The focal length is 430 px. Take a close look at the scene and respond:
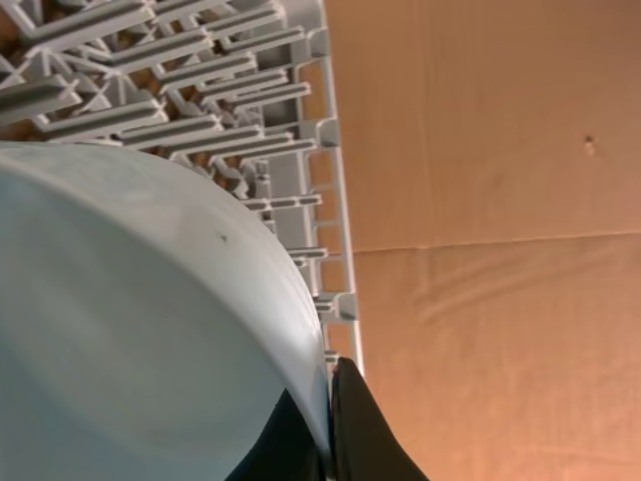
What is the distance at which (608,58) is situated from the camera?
50.2cm

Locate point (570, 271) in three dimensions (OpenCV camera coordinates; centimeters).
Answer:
(31.4, 3.9, 54.3)

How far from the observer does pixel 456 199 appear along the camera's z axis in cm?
58.7

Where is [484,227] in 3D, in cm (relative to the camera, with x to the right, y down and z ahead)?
(21.7, -1.7, 57.6)

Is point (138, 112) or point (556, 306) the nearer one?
point (138, 112)

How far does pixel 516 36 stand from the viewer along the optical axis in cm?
53.6

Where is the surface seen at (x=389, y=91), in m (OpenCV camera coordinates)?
(0.096, -0.208, 0.604)

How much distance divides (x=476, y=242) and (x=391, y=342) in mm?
191

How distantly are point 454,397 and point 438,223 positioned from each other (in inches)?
9.81

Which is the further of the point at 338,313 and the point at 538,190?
the point at 538,190

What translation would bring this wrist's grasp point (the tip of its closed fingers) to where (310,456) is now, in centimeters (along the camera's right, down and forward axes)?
(0.0, -0.5, -3.5)

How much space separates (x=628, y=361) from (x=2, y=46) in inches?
26.68

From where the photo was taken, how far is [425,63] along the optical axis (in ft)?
1.91

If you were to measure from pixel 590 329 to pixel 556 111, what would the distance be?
27.4cm

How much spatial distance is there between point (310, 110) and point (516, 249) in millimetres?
319

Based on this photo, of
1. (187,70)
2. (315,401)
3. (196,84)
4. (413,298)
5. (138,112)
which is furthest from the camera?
(413,298)

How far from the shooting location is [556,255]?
54.6cm

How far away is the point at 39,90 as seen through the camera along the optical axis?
0.18 m

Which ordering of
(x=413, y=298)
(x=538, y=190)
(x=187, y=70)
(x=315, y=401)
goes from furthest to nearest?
(x=413, y=298) → (x=538, y=190) → (x=187, y=70) → (x=315, y=401)

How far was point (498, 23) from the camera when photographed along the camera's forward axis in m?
0.54

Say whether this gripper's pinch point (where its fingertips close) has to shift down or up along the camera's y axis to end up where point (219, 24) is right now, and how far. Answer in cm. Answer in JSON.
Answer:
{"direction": "up", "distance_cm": 23.4}

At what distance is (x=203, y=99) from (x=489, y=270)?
41.8 centimetres

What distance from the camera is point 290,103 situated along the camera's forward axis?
1.565 ft

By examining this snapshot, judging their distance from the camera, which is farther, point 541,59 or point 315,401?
point 541,59

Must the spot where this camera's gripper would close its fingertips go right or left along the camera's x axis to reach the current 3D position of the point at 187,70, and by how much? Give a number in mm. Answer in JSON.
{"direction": "left", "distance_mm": 107}

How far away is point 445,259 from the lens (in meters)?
0.60

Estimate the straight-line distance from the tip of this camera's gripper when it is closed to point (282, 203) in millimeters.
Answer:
390
